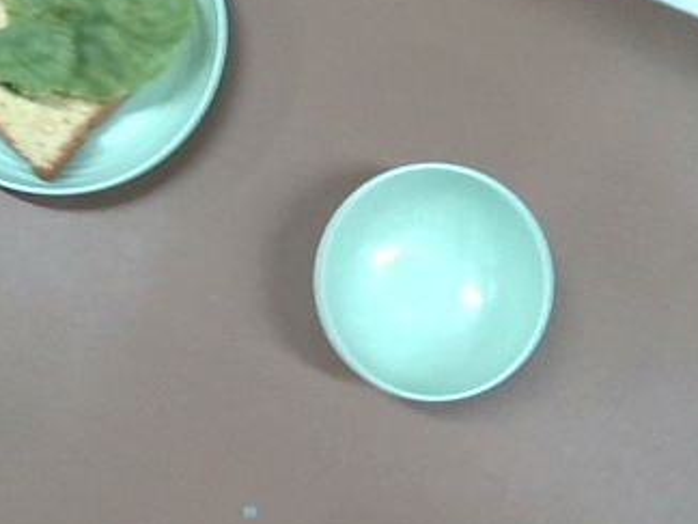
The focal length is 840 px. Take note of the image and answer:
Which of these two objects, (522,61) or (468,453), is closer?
(468,453)

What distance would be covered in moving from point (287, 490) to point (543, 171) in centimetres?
26.2

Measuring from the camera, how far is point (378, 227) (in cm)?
51.2

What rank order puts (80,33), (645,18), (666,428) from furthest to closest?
(645,18) → (666,428) → (80,33)

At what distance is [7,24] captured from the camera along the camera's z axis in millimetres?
501

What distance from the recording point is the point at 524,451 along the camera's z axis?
527mm

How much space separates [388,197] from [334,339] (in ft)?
0.302

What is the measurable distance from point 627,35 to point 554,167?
0.101m

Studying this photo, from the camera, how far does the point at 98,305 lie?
0.510 m

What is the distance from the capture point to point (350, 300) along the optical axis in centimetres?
50.7

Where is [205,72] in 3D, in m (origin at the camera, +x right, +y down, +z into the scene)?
(-0.088, -0.115, 0.524)

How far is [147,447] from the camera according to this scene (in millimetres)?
501

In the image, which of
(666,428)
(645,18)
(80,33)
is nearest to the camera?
(80,33)

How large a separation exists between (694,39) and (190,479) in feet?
1.427

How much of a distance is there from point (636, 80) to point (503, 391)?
22.2 centimetres

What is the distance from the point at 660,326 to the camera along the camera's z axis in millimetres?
547

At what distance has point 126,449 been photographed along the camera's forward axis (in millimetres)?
500

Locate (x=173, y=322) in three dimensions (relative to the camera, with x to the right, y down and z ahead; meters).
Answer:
(-0.109, 0.038, 0.514)

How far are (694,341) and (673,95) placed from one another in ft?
0.531

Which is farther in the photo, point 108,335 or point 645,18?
point 645,18

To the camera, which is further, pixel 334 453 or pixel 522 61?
pixel 522 61

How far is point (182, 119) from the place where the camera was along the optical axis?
0.516 m

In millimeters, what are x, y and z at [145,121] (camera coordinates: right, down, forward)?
(-126, -85, 521)
